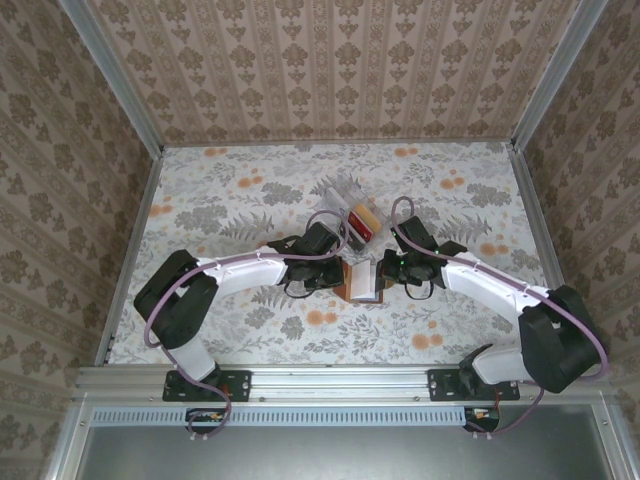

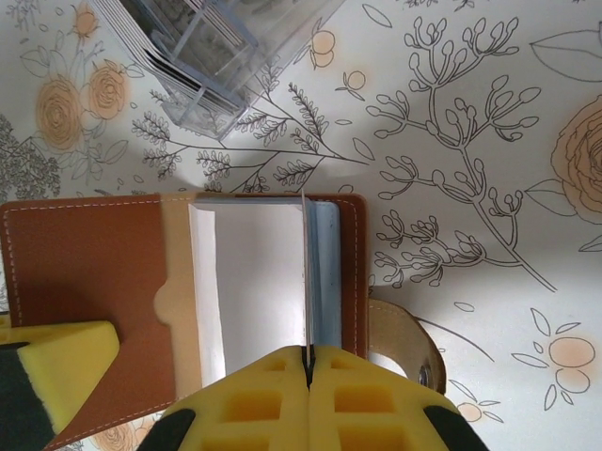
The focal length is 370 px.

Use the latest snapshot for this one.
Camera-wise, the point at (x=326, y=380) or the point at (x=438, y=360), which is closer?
The point at (x=326, y=380)
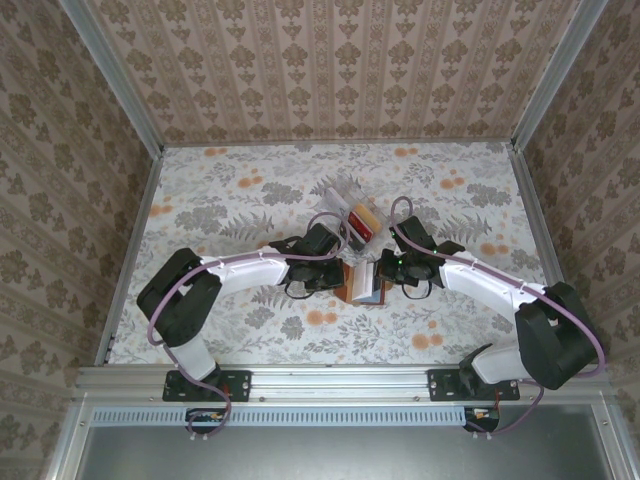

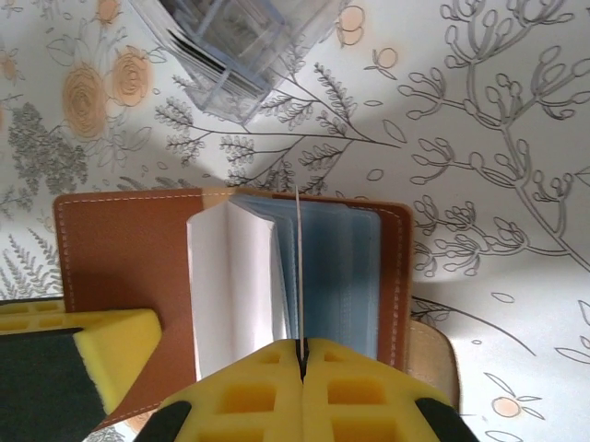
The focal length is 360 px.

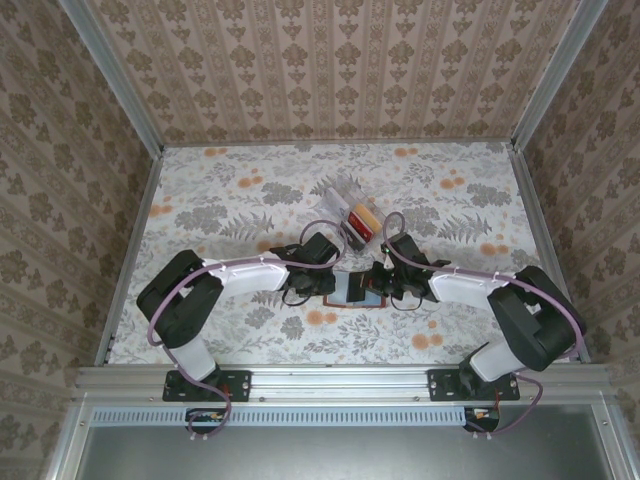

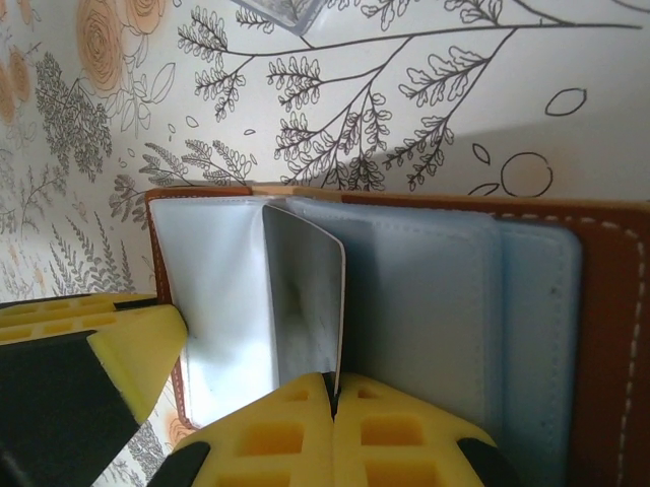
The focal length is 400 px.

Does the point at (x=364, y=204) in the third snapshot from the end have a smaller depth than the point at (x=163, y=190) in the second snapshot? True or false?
True
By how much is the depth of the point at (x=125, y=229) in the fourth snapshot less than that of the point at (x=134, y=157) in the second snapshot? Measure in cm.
3.8 cm
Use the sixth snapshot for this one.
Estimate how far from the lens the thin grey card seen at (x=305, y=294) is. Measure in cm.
Roughly 10.7 cm
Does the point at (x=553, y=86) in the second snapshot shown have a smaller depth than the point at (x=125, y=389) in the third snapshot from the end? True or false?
True
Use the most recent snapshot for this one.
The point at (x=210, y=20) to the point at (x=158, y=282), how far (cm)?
Roughly 10.2 cm
